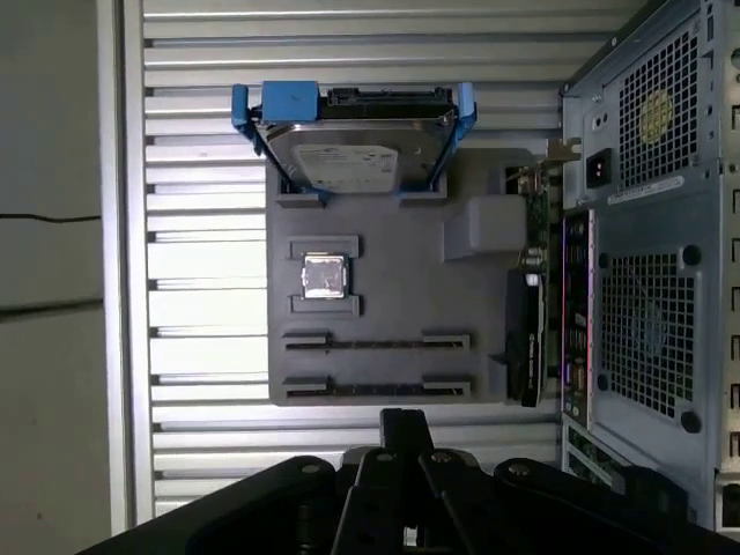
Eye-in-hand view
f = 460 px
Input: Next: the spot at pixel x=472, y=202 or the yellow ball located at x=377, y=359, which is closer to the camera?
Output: Yellow ball not found
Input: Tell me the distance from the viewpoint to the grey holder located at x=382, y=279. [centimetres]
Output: 36.7 cm
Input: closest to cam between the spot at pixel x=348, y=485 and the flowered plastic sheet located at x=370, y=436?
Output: Not found
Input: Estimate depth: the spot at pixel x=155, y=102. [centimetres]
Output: 37.3 cm
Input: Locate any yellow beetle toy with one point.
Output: Can't see any yellow beetle toy
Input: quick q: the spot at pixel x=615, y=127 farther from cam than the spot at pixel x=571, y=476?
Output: Yes
